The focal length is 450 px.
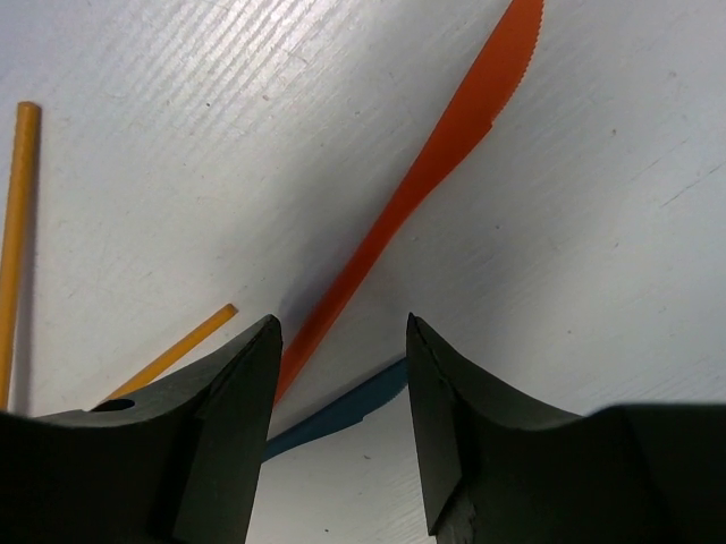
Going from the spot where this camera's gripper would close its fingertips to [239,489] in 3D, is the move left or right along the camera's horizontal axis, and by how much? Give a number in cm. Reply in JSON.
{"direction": "left", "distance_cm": 2.2}

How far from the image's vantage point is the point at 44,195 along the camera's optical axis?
134 millimetres

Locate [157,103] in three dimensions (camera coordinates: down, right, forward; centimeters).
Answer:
(-4.9, -5.7, 12.2)

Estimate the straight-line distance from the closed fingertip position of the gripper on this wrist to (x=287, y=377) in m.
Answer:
0.034

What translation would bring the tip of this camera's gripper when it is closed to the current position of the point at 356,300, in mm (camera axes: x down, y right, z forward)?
(-9, 4, 1)

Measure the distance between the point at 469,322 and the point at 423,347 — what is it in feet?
0.143

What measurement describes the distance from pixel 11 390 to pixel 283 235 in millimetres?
129

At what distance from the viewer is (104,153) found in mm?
128

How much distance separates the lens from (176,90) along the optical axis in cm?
12.0

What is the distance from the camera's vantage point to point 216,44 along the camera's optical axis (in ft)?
0.377

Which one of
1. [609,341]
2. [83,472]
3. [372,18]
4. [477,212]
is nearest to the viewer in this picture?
[83,472]

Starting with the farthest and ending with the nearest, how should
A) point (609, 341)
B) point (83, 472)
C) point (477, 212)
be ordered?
point (609, 341) → point (477, 212) → point (83, 472)

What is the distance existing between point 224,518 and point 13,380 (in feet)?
0.438

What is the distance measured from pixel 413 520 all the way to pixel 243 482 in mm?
133

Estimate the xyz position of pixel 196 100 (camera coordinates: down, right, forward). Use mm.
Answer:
(-49, -46, 121)

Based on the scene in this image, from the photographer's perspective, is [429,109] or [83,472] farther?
[429,109]

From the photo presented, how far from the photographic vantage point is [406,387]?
0.168 metres

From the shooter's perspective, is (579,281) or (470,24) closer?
(470,24)

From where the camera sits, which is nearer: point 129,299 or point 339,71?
point 339,71

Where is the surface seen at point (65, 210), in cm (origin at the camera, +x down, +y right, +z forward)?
(-2.1, -9.3, 13.6)

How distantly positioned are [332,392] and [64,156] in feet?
0.385

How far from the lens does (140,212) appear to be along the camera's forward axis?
0.137 metres

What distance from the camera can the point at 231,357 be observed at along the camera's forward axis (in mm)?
104

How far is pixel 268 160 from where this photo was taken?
0.423ft

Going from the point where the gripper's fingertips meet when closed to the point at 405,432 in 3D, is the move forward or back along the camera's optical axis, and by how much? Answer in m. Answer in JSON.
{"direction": "forward", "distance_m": 0.030}

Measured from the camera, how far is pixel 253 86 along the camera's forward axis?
0.120m

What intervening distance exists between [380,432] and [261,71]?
5.38 inches
